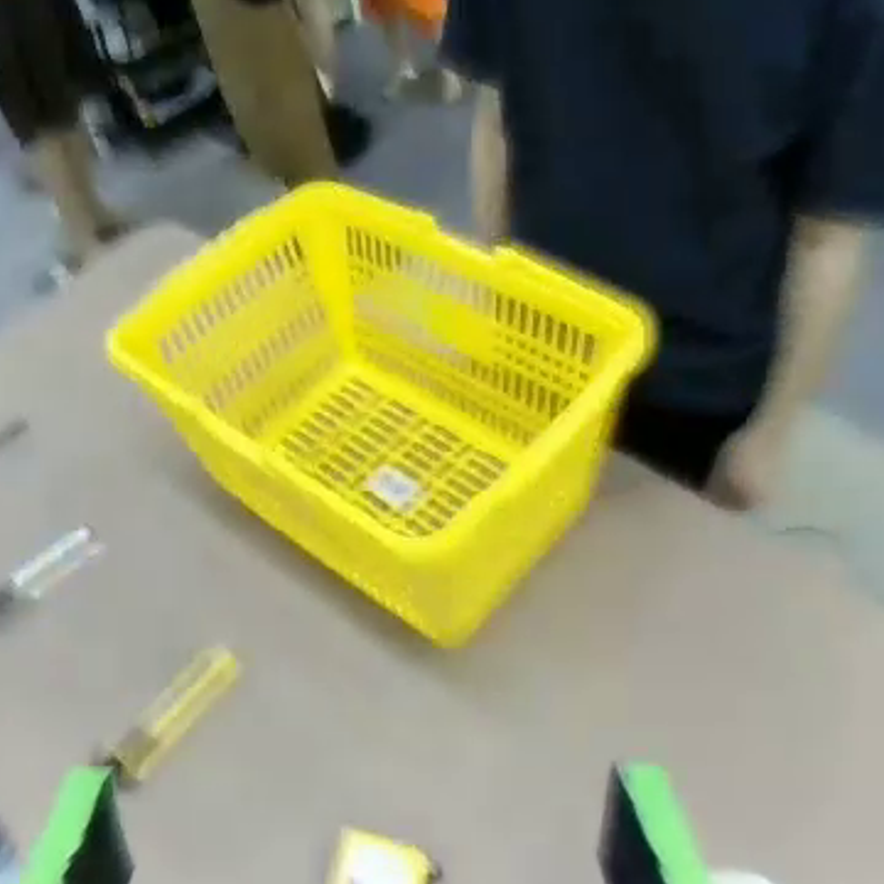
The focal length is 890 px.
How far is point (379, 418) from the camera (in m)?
0.828
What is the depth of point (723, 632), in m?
0.643
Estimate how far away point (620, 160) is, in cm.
73.4
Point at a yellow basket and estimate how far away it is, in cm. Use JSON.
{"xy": [399, 391], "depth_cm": 84.0}
